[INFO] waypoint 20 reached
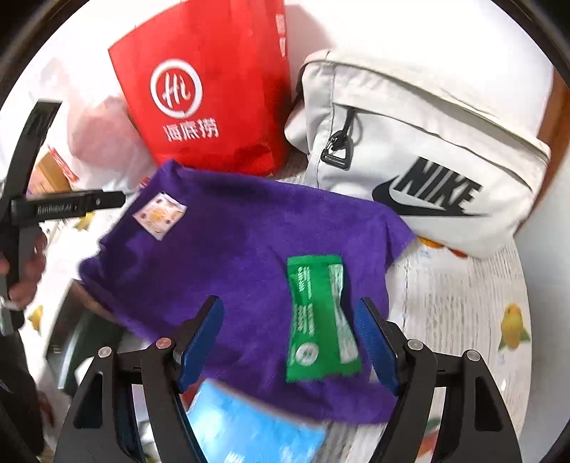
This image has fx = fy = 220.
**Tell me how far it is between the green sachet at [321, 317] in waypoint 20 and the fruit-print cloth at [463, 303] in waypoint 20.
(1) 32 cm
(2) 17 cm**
(2)

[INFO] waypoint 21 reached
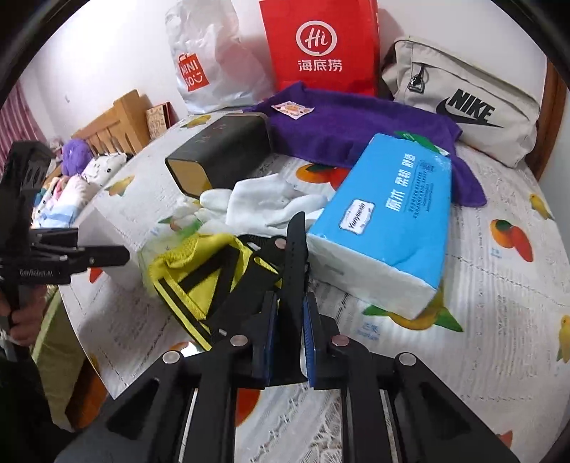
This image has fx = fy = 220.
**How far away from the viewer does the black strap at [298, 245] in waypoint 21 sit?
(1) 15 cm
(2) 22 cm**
(1)

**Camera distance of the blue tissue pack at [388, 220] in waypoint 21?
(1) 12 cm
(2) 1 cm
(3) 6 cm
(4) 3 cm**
(1)

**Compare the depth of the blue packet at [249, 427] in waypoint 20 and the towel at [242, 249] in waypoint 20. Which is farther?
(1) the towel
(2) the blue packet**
(1)

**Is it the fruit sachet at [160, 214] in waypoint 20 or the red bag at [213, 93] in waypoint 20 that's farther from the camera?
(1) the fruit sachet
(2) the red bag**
(1)

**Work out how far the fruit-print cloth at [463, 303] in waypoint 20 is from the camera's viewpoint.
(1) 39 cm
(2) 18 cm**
(2)

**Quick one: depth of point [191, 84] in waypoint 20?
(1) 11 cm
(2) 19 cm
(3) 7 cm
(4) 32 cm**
(2)

